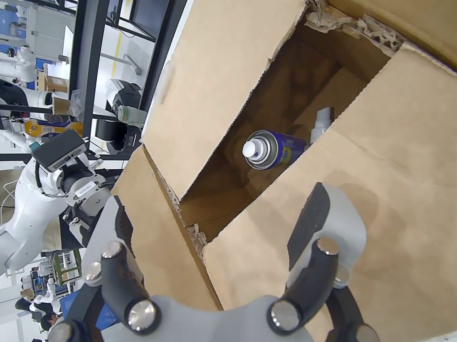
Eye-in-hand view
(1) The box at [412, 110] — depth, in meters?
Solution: 0.077 meters
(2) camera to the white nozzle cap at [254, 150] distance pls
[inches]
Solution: 7.8 inches
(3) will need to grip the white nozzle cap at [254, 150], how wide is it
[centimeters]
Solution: 2.3 centimeters
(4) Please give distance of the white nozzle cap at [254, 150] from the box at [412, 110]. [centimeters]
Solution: 13.1 centimeters
